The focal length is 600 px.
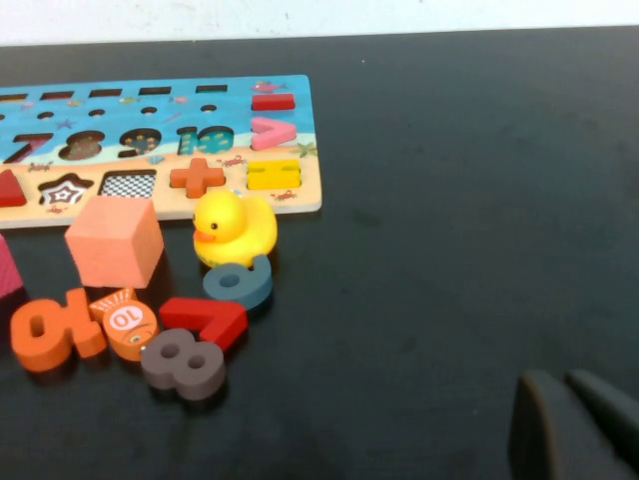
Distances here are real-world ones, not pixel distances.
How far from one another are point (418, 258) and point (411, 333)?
5.2 cm

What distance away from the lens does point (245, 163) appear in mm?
364

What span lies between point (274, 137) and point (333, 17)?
0.713 ft

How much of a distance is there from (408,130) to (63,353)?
10.20 inches

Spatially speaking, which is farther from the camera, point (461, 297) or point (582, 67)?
point (582, 67)

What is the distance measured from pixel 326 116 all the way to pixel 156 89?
0.415 feet

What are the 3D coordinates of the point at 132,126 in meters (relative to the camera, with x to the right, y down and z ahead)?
(-0.117, -0.079, 0.398)

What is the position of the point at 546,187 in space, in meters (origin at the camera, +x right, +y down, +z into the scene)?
(0.140, -0.035, 0.361)

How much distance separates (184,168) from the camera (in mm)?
352

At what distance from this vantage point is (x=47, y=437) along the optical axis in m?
0.23

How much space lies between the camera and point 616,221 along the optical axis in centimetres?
33.8

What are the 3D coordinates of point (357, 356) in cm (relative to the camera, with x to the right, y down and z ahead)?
(2.0, 4.8, 26.5)

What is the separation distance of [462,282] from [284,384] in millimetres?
106

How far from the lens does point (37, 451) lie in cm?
22.9

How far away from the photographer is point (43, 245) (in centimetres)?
32.0

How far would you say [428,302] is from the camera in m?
0.29

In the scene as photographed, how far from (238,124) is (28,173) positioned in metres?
0.13

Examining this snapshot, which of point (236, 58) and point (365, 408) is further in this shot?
point (236, 58)

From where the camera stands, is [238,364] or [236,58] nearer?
[238,364]

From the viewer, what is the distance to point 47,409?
0.799 feet

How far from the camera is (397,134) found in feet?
1.33
